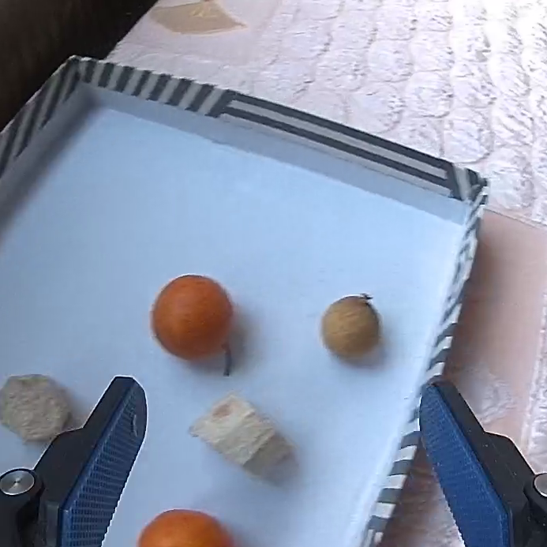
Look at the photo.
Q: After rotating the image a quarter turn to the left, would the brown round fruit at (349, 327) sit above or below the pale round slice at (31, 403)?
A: above
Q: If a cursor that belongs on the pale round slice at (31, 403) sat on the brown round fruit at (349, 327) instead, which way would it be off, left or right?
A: right
